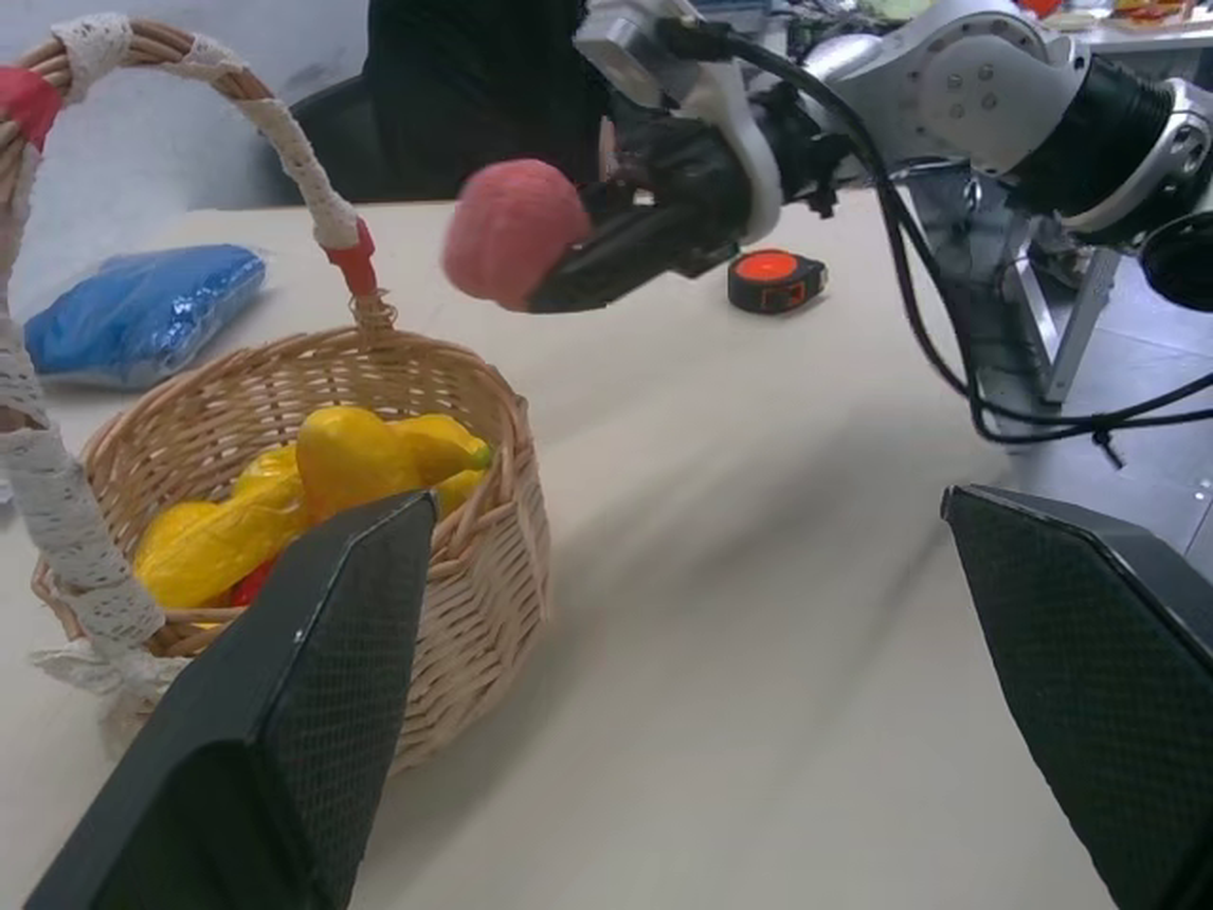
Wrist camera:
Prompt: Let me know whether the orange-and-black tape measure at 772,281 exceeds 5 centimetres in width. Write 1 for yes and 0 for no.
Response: 1

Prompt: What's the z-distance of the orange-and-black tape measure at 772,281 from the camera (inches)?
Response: 21.1 inches.

